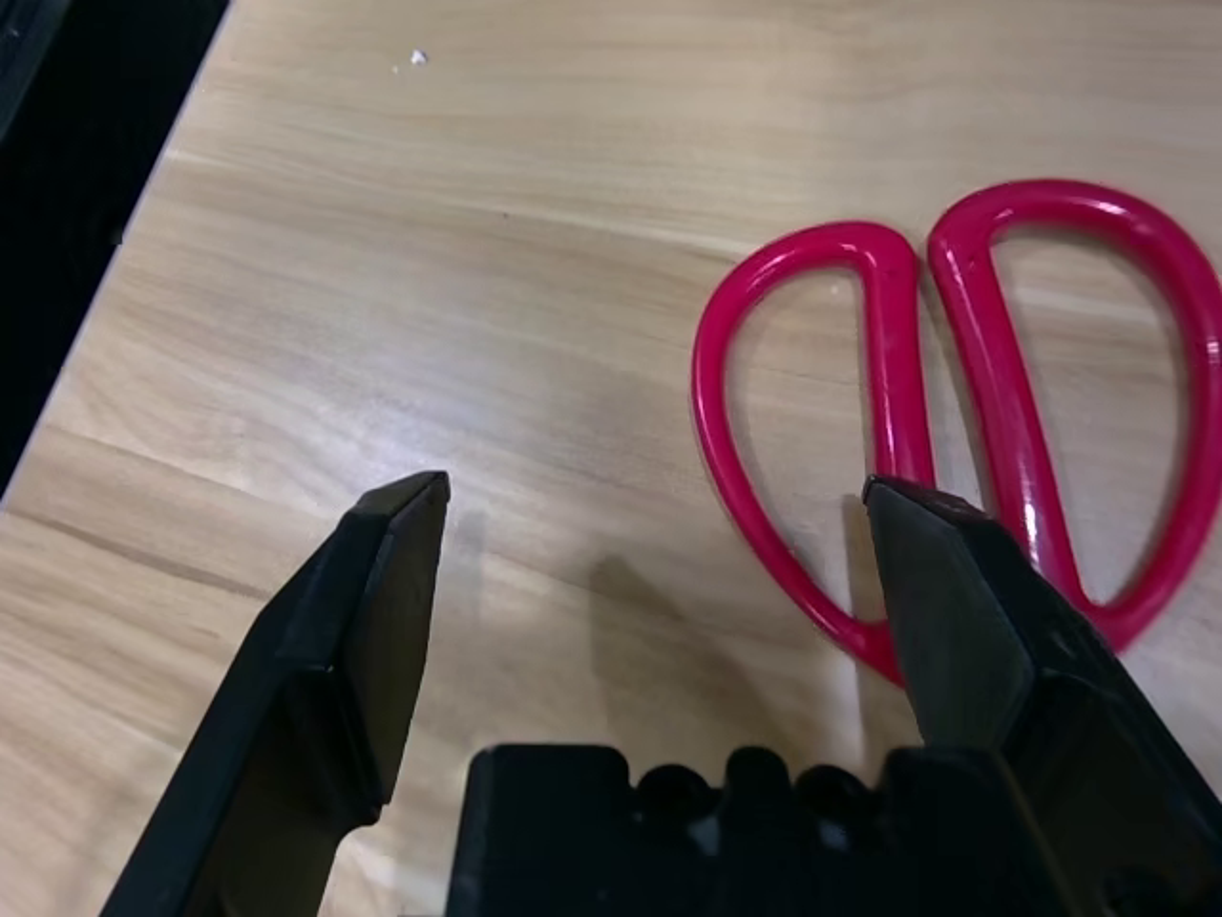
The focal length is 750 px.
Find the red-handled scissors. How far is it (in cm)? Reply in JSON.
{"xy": [871, 249], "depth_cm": 13.9}
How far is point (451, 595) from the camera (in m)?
0.150
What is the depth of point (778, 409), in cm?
14.2
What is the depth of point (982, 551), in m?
0.092
